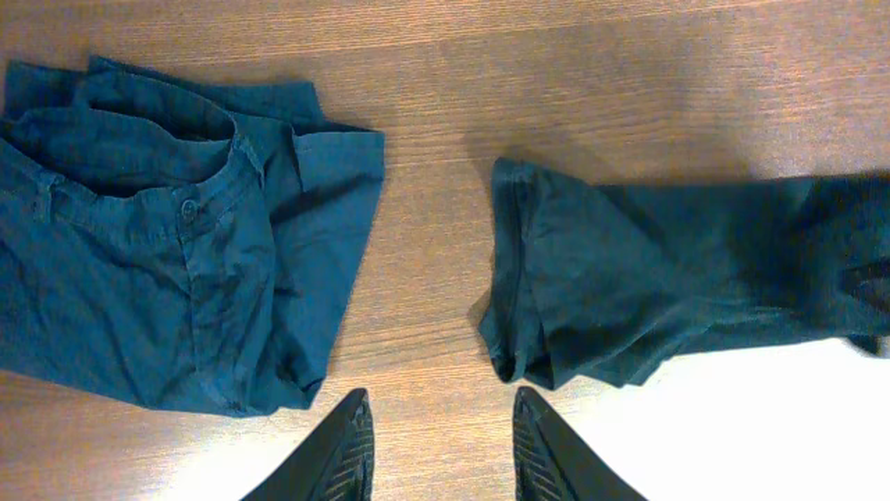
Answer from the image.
**Question:** Should the TCP slide left or right to align with the dark garment located at 647,273?
A) right B) left
**Answer:** A)

**Question:** Compute the depth of the dark garment located at 647,273 in camera coordinates.
A) 188 millimeters B) 264 millimeters C) 372 millimeters D) 133 millimeters
**Answer:** C)

**Question:** how far left or right do the fingers have to go to be in line with the navy cloth located at 189,192
A) 187 millimeters right B) 187 millimeters left
**Answer:** B)

**Question:** Distance the end effector must still advance to draw even with the navy cloth located at 189,192?
A) 241 millimeters B) 517 millimeters
**Answer:** A)

